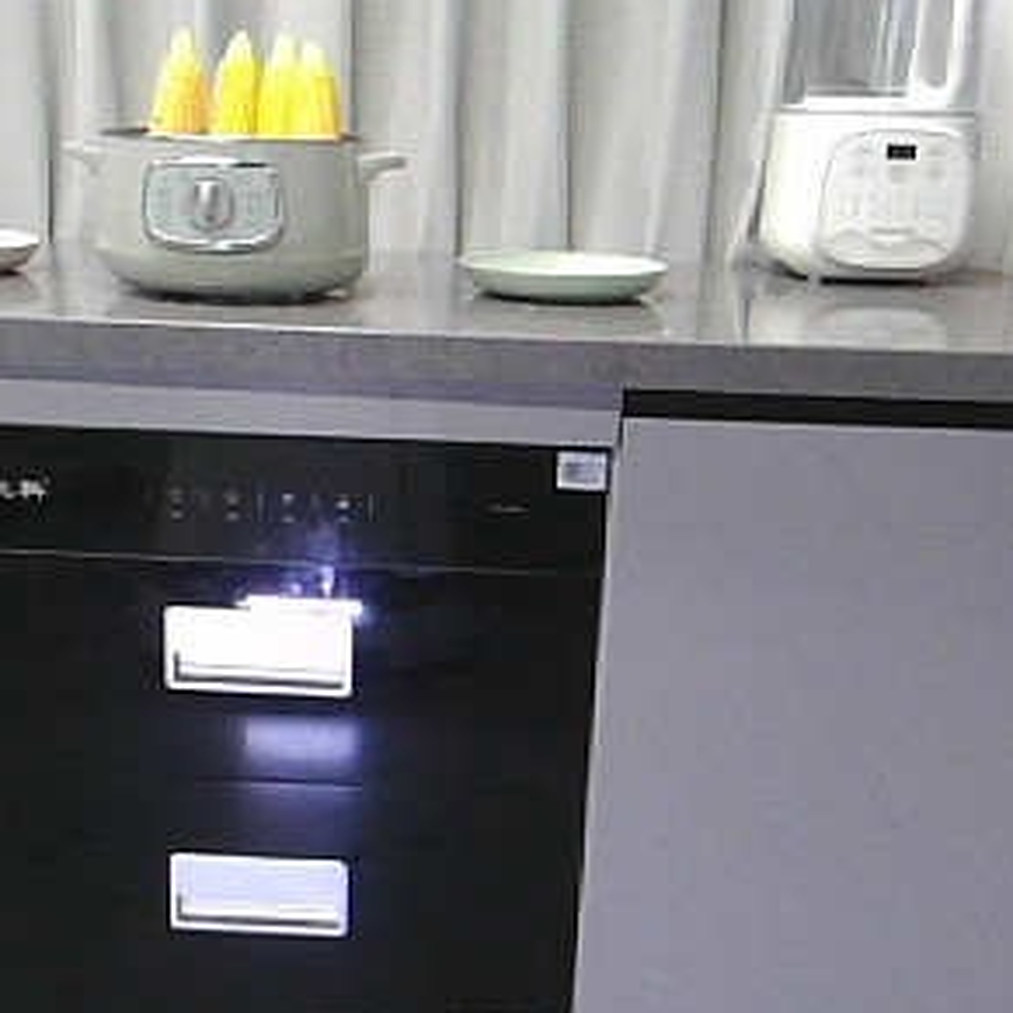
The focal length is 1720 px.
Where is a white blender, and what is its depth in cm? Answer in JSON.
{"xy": [878, 130], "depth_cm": 168.4}
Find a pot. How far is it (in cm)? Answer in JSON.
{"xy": [196, 214], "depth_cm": 143.6}
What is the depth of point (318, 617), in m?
1.48
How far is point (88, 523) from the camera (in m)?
1.46
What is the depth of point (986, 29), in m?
1.79
